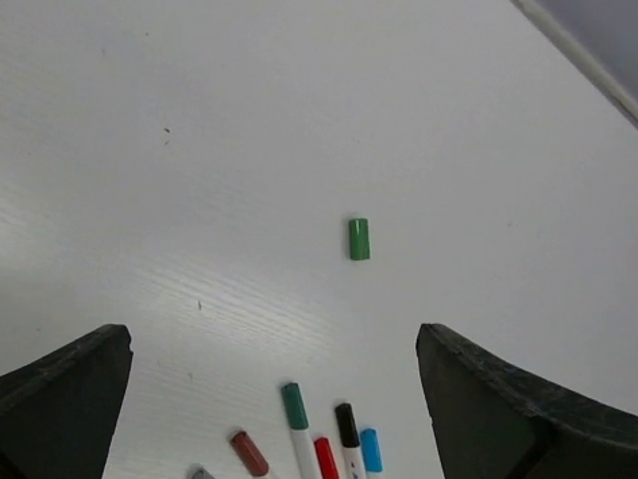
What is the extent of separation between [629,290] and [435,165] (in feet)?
1.068

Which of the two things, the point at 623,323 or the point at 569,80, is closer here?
the point at 569,80

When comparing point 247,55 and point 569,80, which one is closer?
point 247,55

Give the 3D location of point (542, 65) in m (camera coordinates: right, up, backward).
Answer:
(0.215, 0.167, -0.528)

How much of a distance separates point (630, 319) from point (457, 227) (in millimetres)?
297

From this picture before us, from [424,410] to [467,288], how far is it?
0.362 feet

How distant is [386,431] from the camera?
398 mm

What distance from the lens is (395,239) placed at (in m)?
0.412

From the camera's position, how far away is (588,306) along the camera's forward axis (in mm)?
558

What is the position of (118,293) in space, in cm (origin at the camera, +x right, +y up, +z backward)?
(-11.4, -3.1, -29.3)

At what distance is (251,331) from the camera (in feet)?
1.114

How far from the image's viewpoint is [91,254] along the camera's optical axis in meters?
0.287

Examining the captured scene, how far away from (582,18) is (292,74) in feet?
1.139

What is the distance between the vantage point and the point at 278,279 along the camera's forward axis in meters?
0.353

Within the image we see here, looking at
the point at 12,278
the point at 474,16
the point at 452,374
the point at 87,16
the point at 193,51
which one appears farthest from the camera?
the point at 474,16

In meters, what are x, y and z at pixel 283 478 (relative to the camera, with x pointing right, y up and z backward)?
(-0.024, -0.162, -0.347)

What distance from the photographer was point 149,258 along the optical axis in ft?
1.000

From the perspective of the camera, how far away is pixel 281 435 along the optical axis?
0.347 m

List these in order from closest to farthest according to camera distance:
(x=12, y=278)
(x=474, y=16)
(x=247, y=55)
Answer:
(x=12, y=278)
(x=247, y=55)
(x=474, y=16)

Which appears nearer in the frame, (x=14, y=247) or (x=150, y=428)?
(x=14, y=247)

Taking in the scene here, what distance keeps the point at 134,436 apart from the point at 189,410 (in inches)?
1.39

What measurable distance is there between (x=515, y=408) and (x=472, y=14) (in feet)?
1.503

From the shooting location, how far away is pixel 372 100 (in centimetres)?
40.7
